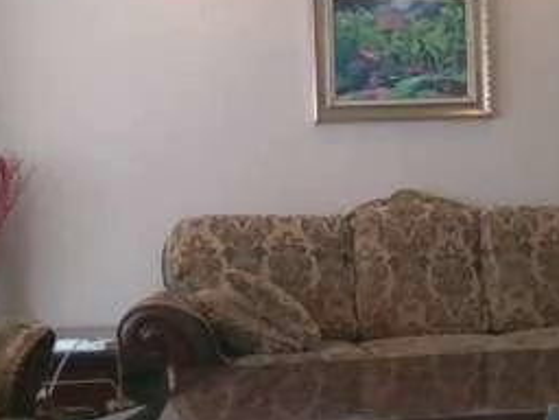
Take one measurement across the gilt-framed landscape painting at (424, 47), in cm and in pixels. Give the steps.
Physical span ≈ 74.8 cm
Opposite edges: (316, 50), (488, 46)
Span in pixels = √((488 - 316)² + (50 - 46)²) = 172 px
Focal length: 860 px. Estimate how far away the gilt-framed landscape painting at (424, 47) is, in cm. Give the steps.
Depth = focal length · physical span / span in pixels = 860 · 74.8 / 172 = 374.0 cm
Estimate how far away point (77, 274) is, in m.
3.594
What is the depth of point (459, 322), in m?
3.370
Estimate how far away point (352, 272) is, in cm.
341.4
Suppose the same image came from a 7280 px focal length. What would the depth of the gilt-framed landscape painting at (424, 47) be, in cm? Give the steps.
Depth = focal length · physical span / span in pixels = 7280 · 74.8 / 172 = 3166.0 cm
